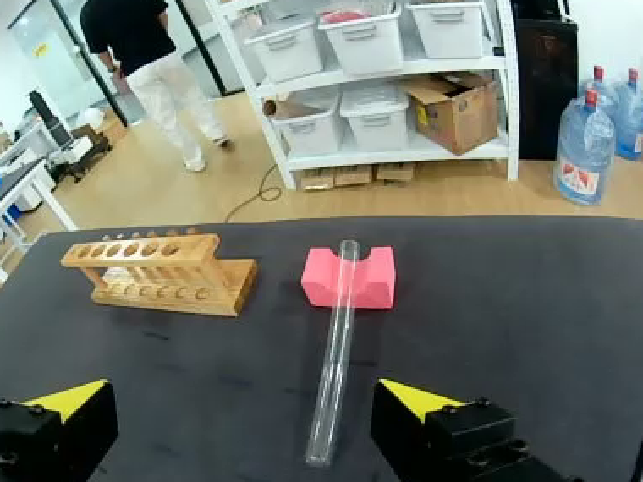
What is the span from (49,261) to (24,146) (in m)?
4.024

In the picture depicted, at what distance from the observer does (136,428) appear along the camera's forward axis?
0.275 metres

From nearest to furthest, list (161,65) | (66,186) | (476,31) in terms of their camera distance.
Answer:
(476,31) < (161,65) < (66,186)

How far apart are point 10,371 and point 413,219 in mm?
603

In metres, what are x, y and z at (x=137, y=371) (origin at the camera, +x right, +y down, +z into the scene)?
(-0.192, 0.140, 0.327)

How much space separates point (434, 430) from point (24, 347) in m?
0.581

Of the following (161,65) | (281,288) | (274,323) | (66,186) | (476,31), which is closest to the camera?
(274,323)

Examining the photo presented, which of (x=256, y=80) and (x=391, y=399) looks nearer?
(x=391, y=399)

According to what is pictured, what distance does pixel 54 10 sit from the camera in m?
2.773

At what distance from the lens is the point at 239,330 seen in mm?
342

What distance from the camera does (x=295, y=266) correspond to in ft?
1.282

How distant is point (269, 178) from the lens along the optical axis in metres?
2.015

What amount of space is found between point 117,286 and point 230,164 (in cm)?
196.7

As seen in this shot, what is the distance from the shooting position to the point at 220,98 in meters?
3.428

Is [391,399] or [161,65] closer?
[391,399]

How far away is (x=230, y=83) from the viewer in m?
3.423

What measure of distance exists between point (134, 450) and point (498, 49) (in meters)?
1.633

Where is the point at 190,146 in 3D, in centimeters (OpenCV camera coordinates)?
(-83.8, -63.5, 217.8)

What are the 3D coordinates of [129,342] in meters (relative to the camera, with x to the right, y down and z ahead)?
(-0.219, 0.118, 0.359)

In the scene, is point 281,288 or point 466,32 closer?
point 281,288

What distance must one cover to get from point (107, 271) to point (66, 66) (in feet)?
15.663

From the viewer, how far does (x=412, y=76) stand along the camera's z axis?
1502mm

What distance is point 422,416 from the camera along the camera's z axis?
0.268 feet
